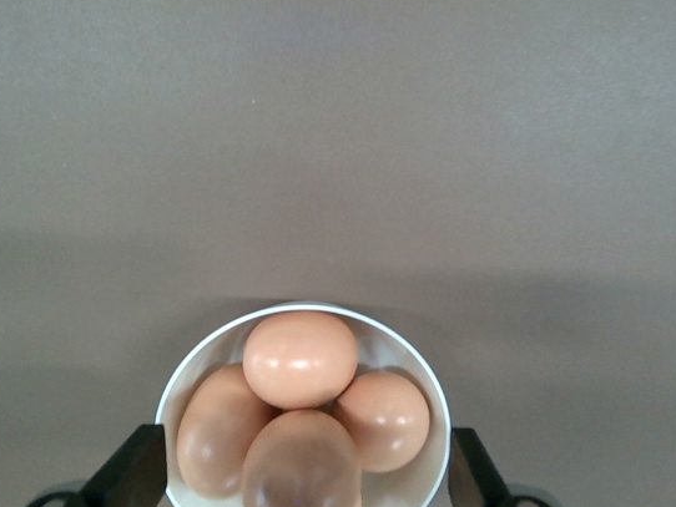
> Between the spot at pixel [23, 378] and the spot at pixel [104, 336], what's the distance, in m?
0.044
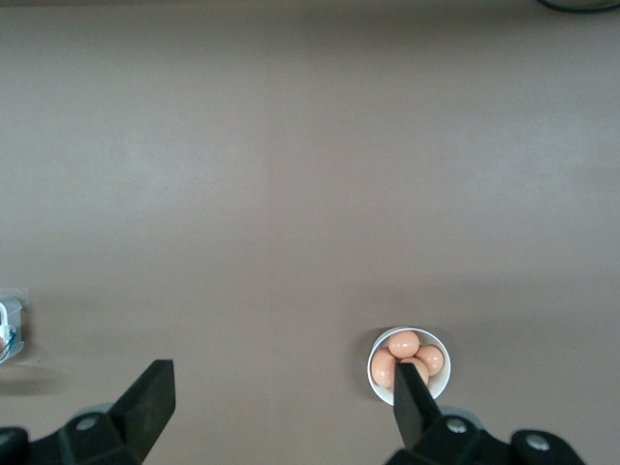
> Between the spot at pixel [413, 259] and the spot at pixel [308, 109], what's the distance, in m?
0.268
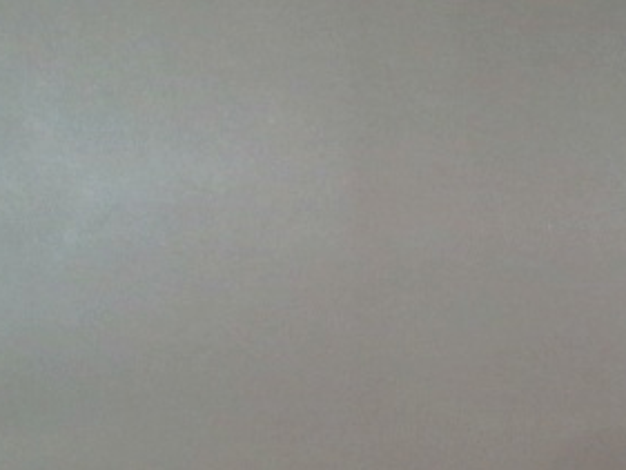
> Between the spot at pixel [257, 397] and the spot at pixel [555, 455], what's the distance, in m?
0.197
